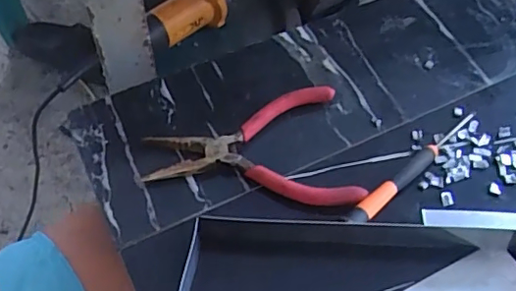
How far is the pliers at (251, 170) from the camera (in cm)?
38.8
